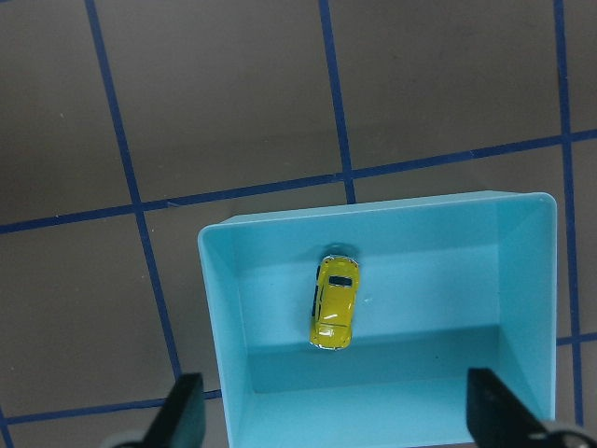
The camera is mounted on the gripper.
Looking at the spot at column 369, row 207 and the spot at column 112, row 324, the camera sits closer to the spot at column 369, row 207.
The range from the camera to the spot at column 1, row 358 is 54.0 cm.
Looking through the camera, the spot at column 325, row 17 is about 45.6 cm away.
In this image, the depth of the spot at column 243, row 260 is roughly 50.5 cm.
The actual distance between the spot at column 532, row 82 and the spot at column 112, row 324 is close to 55.3 cm.
